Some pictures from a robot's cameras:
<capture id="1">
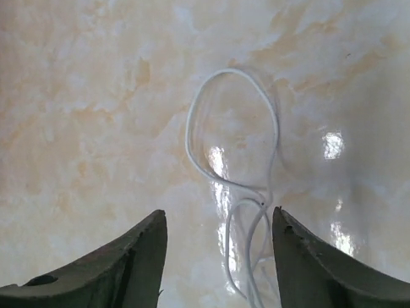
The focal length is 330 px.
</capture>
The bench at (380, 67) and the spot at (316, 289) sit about 0.14 m from each other.
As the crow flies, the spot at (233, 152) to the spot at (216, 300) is 0.11 m.
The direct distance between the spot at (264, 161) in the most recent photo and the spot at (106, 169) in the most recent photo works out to 0.15 m.
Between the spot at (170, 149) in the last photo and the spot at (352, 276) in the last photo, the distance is 0.19 m.
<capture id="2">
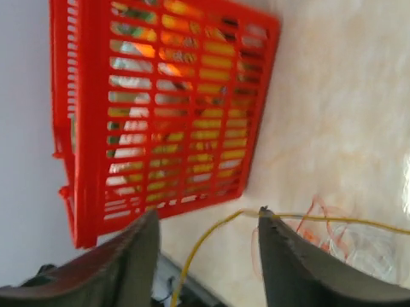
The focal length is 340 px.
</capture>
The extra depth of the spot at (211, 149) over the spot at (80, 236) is 0.06 m.
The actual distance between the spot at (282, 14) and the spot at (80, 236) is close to 0.35 m.
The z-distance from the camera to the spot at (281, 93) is 0.42 m.
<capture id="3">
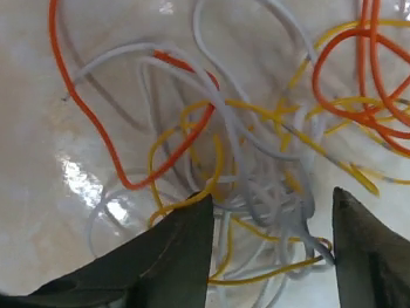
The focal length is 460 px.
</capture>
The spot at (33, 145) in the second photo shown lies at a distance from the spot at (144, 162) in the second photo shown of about 0.52 m.
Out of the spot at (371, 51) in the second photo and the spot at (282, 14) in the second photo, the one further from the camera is the spot at (282, 14) in the second photo.
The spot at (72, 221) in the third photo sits 0.16 m from the camera.
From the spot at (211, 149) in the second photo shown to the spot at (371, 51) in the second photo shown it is 0.21 m.
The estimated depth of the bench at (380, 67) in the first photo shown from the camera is 0.17 m.
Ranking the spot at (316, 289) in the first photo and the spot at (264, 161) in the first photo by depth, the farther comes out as the spot at (264, 161) in the first photo.
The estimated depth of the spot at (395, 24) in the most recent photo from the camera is 0.14 m.
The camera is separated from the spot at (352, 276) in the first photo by 0.07 m.
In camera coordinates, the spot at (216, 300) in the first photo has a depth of 0.24 m.
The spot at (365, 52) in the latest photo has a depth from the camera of 0.14 m.
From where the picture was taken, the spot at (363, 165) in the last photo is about 0.15 m away.
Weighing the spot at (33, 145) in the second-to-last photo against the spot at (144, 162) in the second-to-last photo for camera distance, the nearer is the spot at (144, 162) in the second-to-last photo.
